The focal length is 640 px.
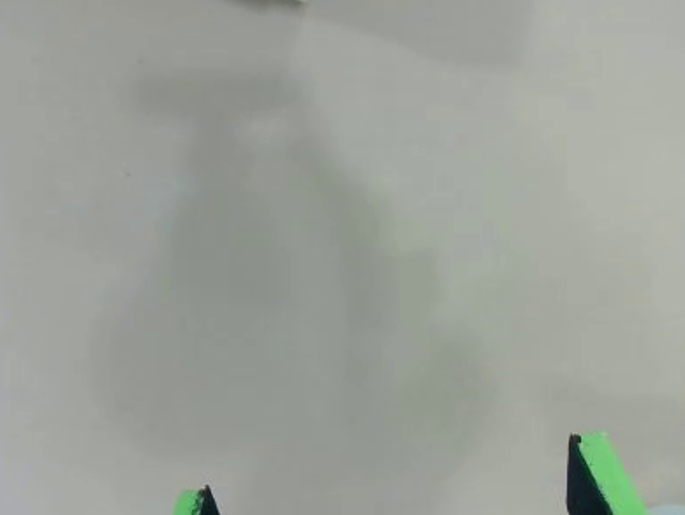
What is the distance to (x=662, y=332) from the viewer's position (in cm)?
35.9

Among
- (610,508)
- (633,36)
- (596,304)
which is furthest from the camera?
(596,304)

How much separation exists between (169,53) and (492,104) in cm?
16.4

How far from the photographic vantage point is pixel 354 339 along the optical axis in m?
0.34

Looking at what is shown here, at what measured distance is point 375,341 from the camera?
1.114 ft

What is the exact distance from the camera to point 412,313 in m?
0.34

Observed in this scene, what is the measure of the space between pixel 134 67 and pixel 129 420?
190 millimetres

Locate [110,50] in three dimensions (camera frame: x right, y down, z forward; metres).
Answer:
(-0.113, -0.105, 0.292)

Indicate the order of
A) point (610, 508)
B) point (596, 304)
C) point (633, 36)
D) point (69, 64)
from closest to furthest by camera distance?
point (610, 508) < point (69, 64) < point (633, 36) < point (596, 304)

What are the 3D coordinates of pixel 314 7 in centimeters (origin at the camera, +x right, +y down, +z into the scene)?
(-1.2, -12.3, 30.0)

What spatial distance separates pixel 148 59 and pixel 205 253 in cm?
10.2

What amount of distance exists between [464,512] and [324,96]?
0.26m

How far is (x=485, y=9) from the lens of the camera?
0.31 metres

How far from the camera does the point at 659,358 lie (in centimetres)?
36.3

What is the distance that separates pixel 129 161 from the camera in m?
0.30

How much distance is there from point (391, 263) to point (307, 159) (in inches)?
2.71

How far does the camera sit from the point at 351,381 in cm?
34.3

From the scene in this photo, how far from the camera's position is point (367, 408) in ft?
1.14

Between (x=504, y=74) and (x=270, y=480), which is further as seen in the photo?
(x=270, y=480)

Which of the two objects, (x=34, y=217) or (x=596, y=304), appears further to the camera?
(x=596, y=304)

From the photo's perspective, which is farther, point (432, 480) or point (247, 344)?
point (432, 480)

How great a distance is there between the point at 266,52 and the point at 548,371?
23.3cm

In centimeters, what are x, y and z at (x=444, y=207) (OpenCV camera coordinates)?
(5.3, -2.6, 32.8)
